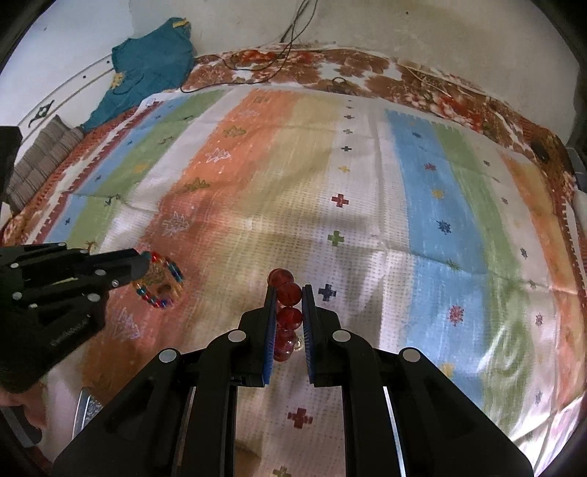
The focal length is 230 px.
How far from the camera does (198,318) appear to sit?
19.0 cm

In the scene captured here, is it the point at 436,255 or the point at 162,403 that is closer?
the point at 162,403

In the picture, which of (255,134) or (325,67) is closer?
(255,134)

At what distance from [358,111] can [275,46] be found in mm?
532

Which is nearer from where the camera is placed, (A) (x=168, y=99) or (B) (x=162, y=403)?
(B) (x=162, y=403)

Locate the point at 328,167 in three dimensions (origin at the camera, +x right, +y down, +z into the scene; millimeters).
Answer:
(49, -99, 294)

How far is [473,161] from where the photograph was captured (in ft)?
1.097

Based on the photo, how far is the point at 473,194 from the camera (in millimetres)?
279

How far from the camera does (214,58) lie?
0.614 metres

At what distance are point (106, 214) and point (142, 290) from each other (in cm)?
20.6

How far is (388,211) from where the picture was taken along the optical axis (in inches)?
9.82

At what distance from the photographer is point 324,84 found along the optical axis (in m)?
0.492

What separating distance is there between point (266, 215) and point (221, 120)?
262mm

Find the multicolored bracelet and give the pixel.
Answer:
(161, 283)

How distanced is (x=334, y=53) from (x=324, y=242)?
723mm

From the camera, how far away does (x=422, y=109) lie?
0.456 m

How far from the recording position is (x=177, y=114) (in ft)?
1.387

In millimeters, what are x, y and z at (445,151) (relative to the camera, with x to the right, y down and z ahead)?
(298, -173, 341)
